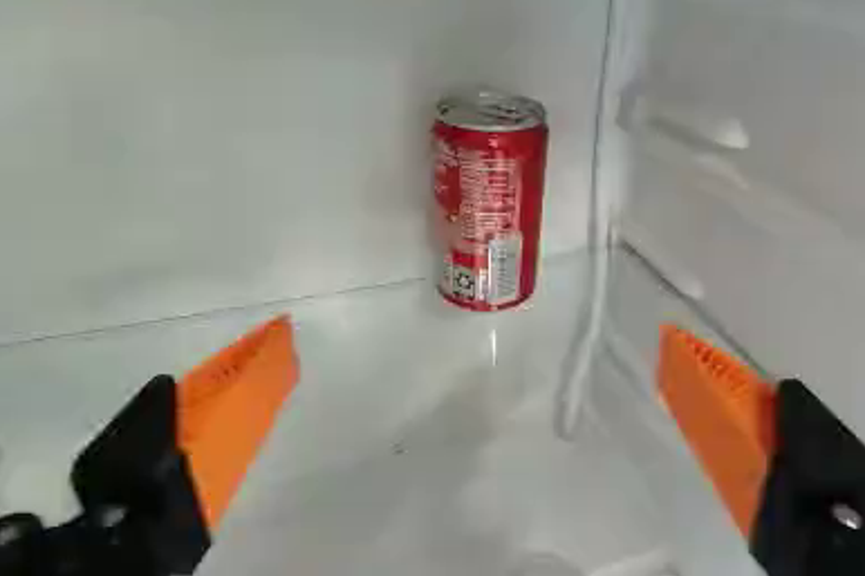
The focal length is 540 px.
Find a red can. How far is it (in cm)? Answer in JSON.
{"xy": [489, 135], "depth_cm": 24.0}
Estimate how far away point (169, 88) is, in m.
0.245
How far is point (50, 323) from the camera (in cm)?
27.3
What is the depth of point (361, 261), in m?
0.315
